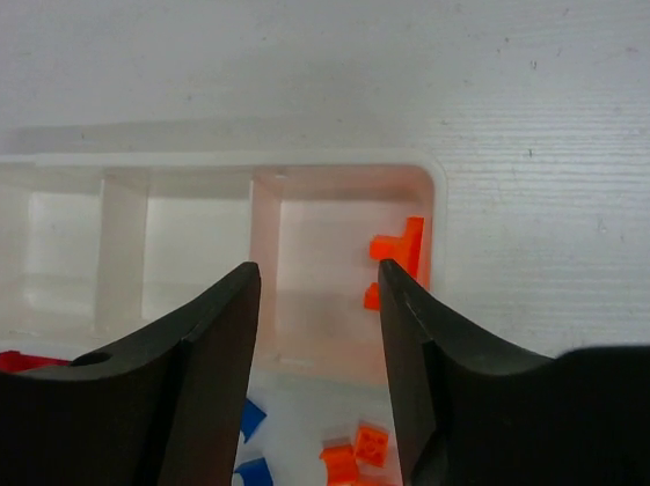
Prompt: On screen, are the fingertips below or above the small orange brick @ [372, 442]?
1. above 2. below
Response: 1.

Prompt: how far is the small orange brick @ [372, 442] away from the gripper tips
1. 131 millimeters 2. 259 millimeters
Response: 1.

